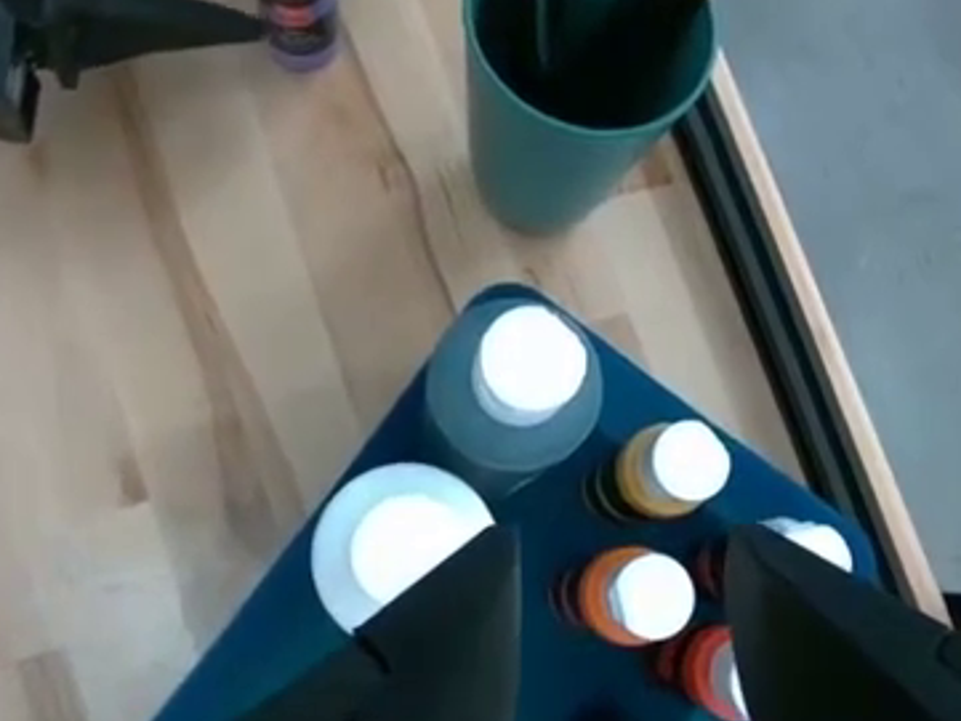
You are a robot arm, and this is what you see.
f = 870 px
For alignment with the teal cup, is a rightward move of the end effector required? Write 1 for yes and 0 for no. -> 0
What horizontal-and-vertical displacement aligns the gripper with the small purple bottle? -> Left: 11.3 centimeters, then up: 9.2 centimeters.
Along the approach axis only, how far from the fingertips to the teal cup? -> Approximately 22.6 centimeters.
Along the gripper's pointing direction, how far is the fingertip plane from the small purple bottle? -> Approximately 29.0 centimeters.
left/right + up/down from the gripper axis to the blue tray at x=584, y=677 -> Left: 0.1 centimeters, then down: 17.3 centimeters.
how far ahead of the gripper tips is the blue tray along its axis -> Approximately 21.2 centimeters.
